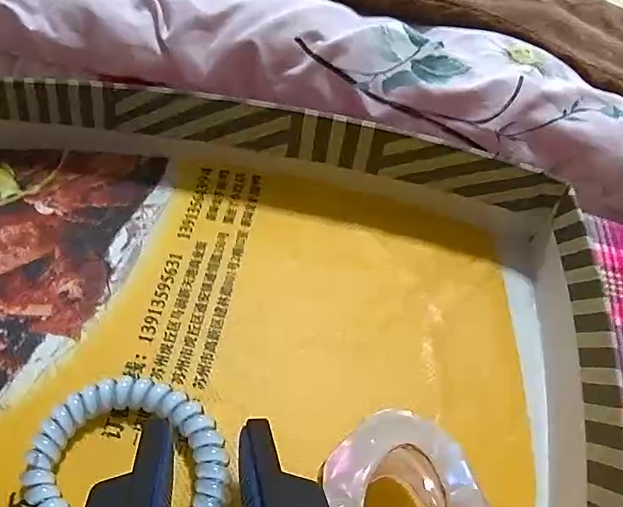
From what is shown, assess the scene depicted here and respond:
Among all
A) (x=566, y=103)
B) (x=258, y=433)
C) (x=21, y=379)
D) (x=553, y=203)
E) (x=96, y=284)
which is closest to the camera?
(x=258, y=433)

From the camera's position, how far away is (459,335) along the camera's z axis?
0.568ft

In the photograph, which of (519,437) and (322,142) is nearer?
(519,437)

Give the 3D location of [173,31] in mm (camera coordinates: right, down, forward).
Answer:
(-110, -194, 420)

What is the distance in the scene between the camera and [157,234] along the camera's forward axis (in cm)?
17.9

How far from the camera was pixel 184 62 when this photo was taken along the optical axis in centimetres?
42.4

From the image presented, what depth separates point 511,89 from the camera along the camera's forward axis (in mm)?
404

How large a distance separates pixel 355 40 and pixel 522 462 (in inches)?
14.06

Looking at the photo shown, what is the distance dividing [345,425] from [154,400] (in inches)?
2.13

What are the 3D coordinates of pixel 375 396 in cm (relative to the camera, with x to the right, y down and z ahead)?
(2.0, 4.2, 15.4)

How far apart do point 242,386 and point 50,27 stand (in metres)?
0.432

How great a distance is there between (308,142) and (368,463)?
0.120 m

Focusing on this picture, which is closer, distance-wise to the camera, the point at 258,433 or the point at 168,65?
the point at 258,433

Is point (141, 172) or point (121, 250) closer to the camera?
point (121, 250)

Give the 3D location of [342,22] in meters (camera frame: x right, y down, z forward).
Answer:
(0.033, -0.196, 0.424)

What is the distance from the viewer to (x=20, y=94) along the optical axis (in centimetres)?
18.5

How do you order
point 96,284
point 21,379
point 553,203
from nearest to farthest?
1. point 21,379
2. point 96,284
3. point 553,203

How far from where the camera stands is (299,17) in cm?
41.9

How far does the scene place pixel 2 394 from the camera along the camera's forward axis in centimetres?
13.1

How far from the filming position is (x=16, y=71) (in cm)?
46.1

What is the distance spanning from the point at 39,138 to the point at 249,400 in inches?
5.63

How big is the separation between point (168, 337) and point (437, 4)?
1.474 feet

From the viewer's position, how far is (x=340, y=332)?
166mm
